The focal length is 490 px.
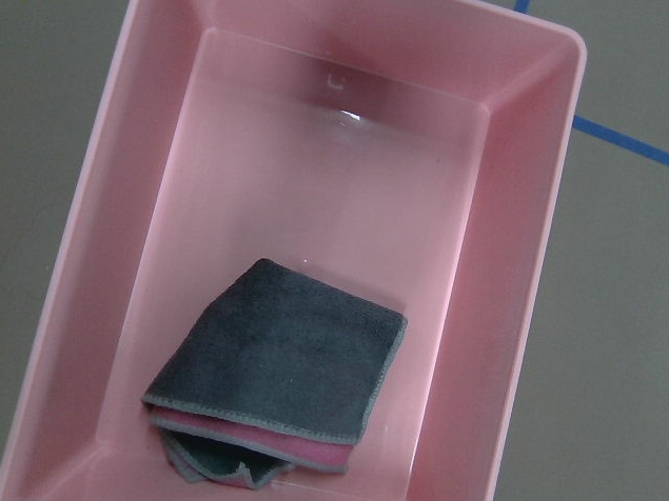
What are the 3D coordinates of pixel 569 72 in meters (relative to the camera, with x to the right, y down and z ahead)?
(0.136, -0.104, 0.282)

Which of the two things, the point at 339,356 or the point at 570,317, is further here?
the point at 570,317

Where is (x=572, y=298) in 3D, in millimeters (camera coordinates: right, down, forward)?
(184, 37, 375)

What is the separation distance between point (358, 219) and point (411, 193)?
4.4 cm

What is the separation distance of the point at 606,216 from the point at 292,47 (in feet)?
0.896

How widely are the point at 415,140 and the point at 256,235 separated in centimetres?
13.7

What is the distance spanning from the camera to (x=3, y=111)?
0.336 metres

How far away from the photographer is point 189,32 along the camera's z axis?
0.330 metres

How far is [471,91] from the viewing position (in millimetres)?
359

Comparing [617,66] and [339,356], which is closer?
[339,356]

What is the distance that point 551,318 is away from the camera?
0.372 m

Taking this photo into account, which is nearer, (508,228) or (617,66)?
(508,228)

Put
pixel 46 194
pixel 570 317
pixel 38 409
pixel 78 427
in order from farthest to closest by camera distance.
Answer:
pixel 570 317 > pixel 46 194 > pixel 78 427 > pixel 38 409

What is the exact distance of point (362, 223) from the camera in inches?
14.08

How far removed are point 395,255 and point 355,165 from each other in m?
0.072

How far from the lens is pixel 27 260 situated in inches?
13.15

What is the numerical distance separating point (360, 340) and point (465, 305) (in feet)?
0.253

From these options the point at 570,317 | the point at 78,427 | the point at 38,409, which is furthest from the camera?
the point at 570,317

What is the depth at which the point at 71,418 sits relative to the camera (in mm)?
288

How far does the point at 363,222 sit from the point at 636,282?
0.222 m

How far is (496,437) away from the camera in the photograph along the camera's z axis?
0.864 feet

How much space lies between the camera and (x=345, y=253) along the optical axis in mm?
356

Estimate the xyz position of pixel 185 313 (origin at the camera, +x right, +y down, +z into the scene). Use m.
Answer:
(-0.104, 0.044, 0.341)
